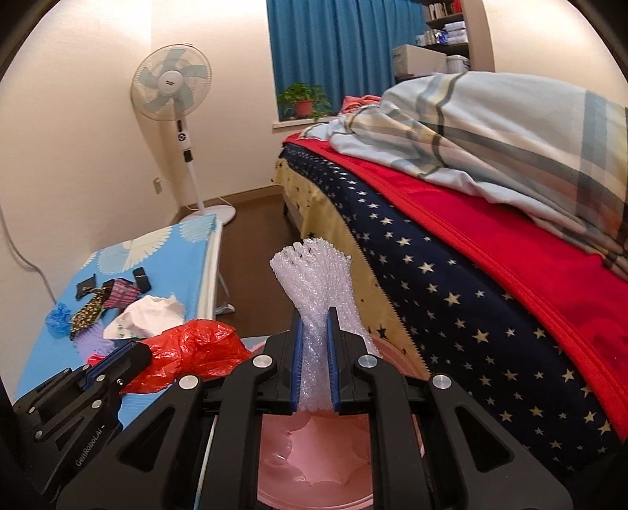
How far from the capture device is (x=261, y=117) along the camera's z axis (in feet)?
4.33

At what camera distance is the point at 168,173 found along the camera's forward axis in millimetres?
1292

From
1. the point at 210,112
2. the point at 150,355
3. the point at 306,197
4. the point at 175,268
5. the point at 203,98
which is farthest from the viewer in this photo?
the point at 210,112

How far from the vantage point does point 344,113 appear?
157.9 centimetres

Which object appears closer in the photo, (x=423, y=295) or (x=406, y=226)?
(x=423, y=295)

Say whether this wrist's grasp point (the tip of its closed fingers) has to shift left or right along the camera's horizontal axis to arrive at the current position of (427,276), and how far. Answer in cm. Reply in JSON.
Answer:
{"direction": "right", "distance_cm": 9.9}

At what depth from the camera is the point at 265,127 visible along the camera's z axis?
4.483 feet

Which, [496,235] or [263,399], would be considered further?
[496,235]

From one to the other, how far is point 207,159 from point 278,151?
0.48 m

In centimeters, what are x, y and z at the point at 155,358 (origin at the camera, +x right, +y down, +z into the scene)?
(-11.1, 7.1, 13.2)

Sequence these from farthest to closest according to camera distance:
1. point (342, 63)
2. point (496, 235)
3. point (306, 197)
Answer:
1. point (342, 63)
2. point (306, 197)
3. point (496, 235)

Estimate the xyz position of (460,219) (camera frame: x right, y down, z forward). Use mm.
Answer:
(148, -38, 210)

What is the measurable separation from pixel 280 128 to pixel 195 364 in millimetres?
1556

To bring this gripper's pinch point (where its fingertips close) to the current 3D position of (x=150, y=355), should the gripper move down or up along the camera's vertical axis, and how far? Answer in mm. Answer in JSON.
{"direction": "down", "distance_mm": 31}

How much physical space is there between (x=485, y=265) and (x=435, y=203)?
4.39 inches

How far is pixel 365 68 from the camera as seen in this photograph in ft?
5.68

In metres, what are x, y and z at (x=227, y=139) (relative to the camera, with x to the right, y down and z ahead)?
(-0.548, -0.749, 1.332)

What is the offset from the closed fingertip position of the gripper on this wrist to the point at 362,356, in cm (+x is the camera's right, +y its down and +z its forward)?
(1.6, -0.2, -5.0)

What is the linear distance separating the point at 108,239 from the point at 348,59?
7.526 feet

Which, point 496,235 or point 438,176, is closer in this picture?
point 496,235

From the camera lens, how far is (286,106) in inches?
59.98

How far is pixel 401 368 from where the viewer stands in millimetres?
265

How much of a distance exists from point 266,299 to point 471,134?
0.77 m

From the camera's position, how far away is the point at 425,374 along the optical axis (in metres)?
0.22

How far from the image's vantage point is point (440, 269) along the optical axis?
18.8 cm

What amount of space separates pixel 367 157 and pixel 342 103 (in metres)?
1.96

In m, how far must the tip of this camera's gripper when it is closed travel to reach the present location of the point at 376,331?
0.22
